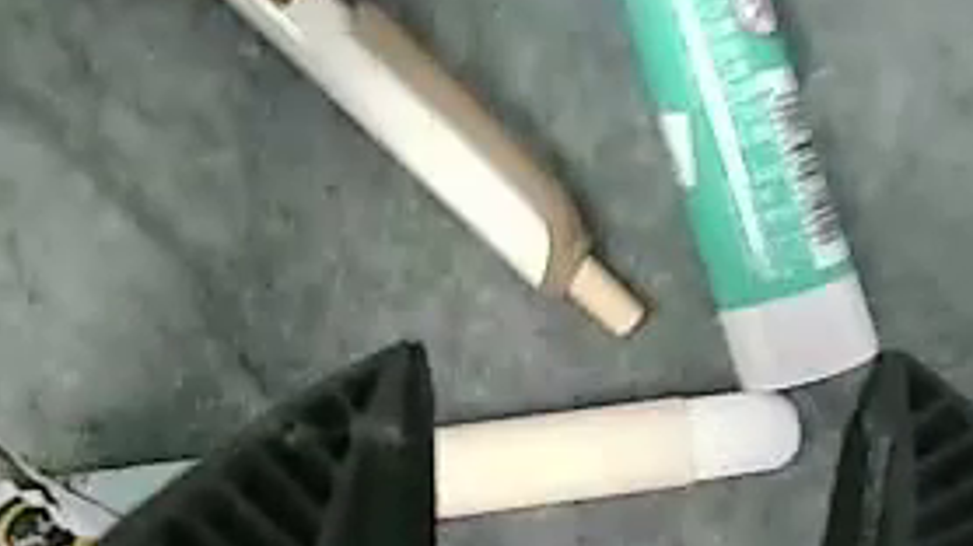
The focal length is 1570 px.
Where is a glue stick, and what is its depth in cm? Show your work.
Position in the image: (729, 92)
Edges: (658, 119), (795, 75)
Apparent size = sqrt((795 - 658)**2 + (119 - 75)**2) = 144 px
True size ~ 2.0 cm
Depth = focal length * true size / apparent size = 1570 * 2.0 / 144 = 21.8 cm
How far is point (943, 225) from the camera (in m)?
0.235
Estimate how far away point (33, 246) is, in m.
0.222
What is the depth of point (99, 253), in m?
0.223
